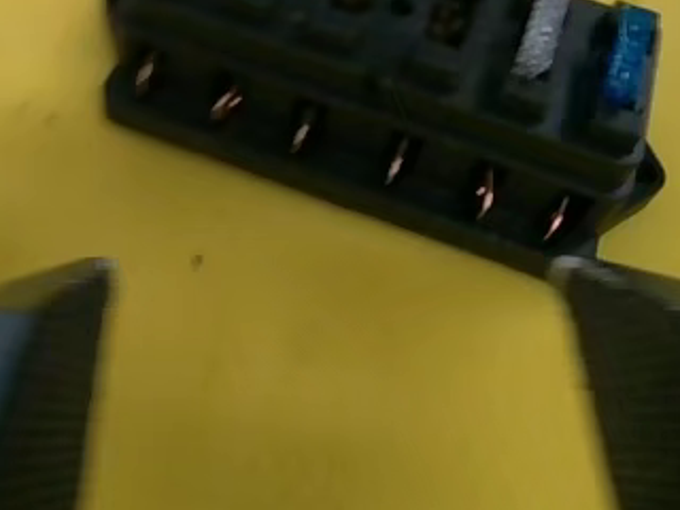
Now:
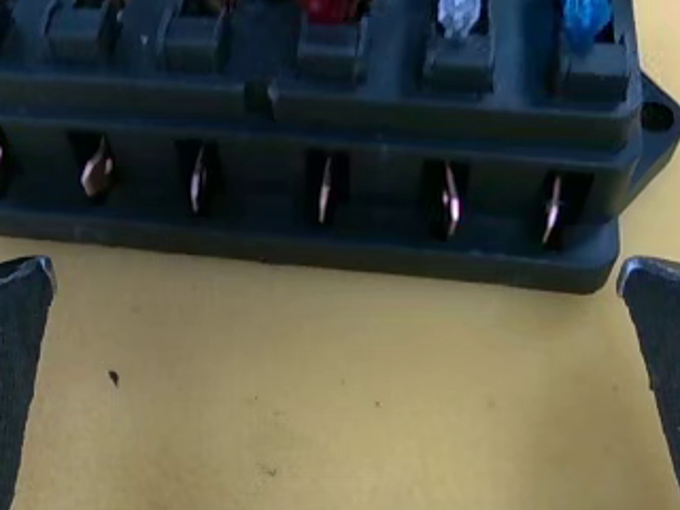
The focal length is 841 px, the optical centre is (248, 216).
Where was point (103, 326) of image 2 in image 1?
[195, 223]
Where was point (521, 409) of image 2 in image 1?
[496, 362]
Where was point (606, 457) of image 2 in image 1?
[548, 410]
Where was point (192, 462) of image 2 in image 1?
[247, 338]
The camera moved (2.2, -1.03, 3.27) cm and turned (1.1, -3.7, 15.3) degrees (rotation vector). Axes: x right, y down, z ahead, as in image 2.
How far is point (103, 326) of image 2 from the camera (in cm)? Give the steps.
Same point in image 1: (195, 223)
Lens distortion: small
Corrected for the turn = (195, 223) rotated by (-1.1, 3.7, -15.3) degrees = (255, 245)
Disparity in x = 255 - 103 = 152 px
Pixels from centre = 255 - 248 = 7 px
Depth = (focal length × move right - pixels from centre × move ahead) / disparity = (841 × 2.2 - 7 × 3.27) / 152 = (1850.2 - 22.89) / 152 = 1827.31 / 152 = 12.0 cm
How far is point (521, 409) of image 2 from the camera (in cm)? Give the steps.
Same point in image 1: (496, 362)
Lens distortion: small
Corrected for the turn = (496, 362) rotated by (-1.1, 3.7, -15.3) degrees = (589, 302)
Disparity in y = 302 - 409 = -107 px
Pixels from centre = 302 - 216 = 86 px
Depth = (focal length × move down - pixels from centre × move ahead) / disparity = (841 × (-1.03) - 86 × 3.27) / (-107) = (-866.23 - 281.22) / (-107) = -1147.45 / (-107) = 10.7 cm
